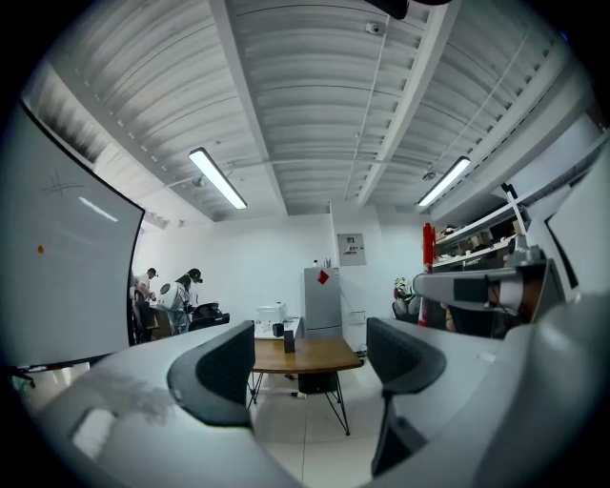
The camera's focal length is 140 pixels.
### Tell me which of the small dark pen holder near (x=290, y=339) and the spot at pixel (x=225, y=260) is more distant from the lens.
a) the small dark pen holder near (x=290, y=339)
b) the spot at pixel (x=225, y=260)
b

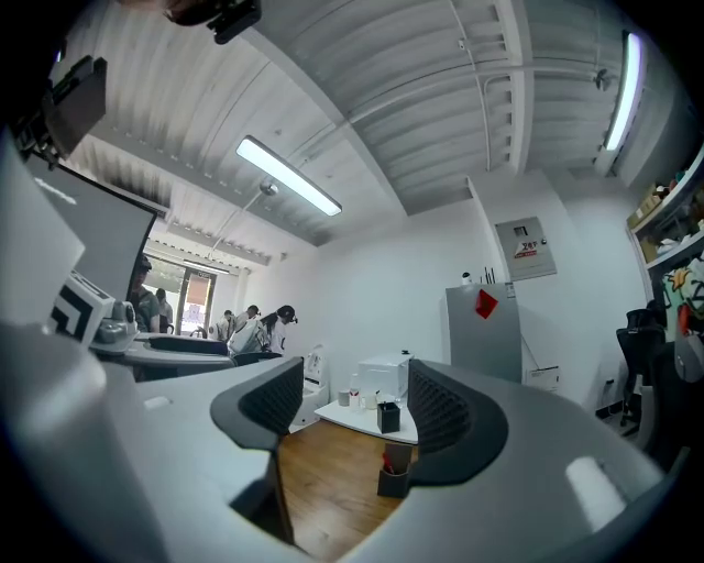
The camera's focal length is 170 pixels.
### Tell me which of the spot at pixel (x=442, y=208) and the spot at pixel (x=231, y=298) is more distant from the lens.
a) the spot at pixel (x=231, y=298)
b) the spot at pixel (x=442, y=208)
a

